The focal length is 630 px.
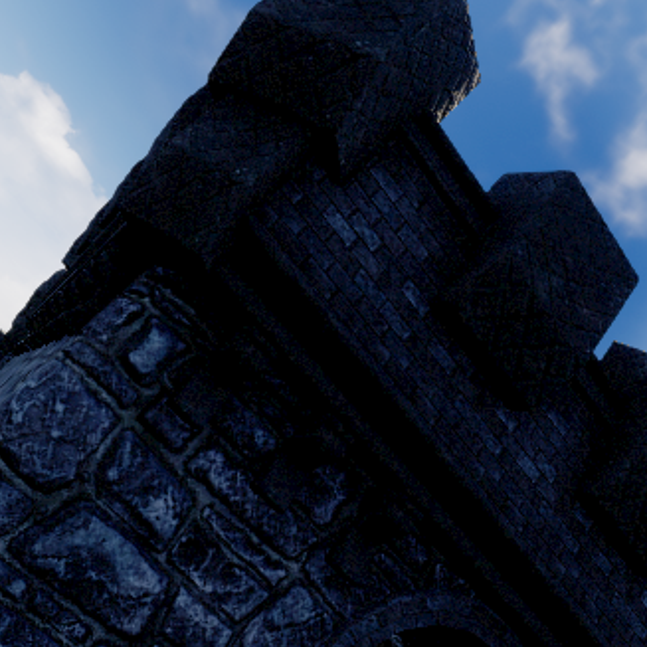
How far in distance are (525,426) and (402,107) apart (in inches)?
124

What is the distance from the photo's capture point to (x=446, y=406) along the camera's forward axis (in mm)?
5636

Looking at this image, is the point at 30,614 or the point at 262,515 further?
the point at 262,515

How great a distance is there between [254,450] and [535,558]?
116 inches

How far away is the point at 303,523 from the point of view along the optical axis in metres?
5.41

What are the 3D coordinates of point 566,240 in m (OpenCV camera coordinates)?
(2.19, -0.74, 5.77)

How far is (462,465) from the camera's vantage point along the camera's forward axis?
18.6 ft

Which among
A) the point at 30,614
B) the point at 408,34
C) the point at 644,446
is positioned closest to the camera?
the point at 30,614

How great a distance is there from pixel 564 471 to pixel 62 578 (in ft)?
15.4

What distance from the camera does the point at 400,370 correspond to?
5.42 m

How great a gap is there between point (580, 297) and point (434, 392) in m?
1.62

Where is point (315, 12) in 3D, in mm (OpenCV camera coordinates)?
(-68, -2504, 5247)

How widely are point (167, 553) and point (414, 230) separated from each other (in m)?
3.37

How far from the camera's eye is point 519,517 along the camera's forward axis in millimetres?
5983

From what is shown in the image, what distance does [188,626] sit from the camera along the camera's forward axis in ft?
16.0

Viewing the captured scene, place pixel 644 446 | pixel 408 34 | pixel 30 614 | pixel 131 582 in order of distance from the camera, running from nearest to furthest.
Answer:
pixel 30 614 < pixel 131 582 < pixel 408 34 < pixel 644 446

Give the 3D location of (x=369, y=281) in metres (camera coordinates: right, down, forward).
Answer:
(0.38, -0.34, 5.32)

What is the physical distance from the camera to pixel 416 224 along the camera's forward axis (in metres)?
5.61

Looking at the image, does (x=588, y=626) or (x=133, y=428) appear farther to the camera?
(x=588, y=626)

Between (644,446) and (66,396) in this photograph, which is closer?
(66,396)

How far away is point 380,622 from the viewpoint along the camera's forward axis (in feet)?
18.4

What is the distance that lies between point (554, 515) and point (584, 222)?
2.84m

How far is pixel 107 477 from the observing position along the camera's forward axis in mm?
4651
